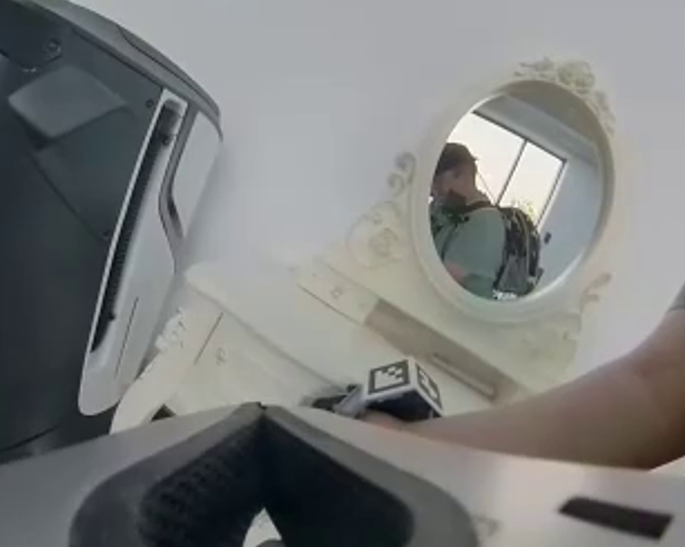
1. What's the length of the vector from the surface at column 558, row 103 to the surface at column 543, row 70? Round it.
10 cm
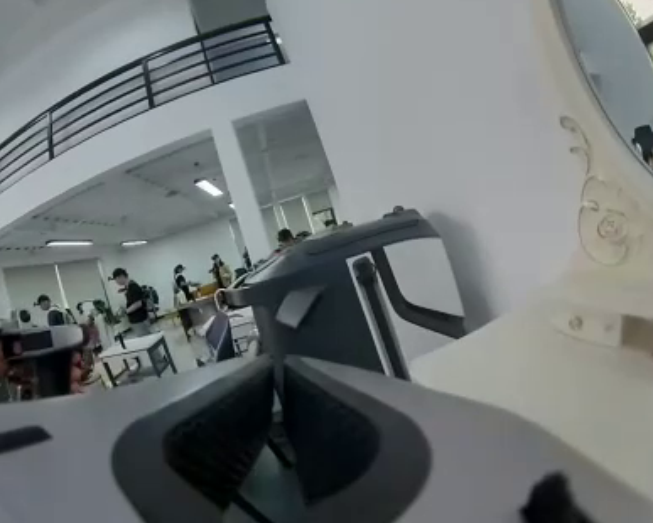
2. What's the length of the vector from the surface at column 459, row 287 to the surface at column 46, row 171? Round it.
407 cm
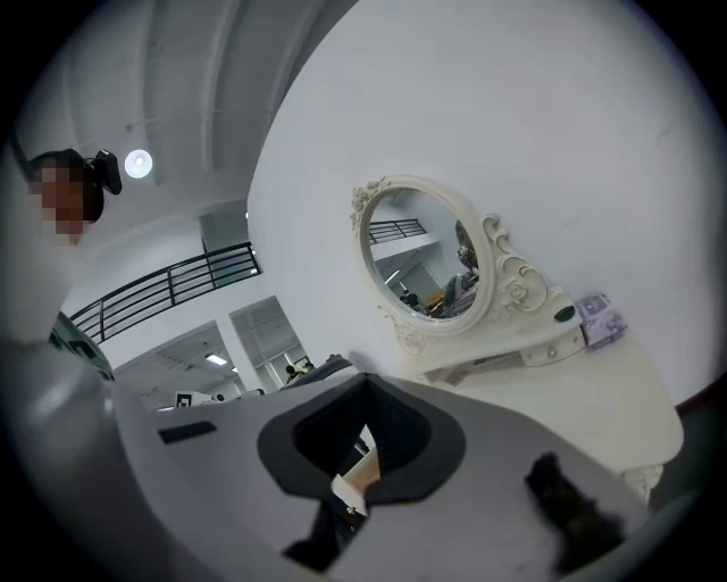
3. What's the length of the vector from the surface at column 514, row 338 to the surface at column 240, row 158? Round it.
595 cm
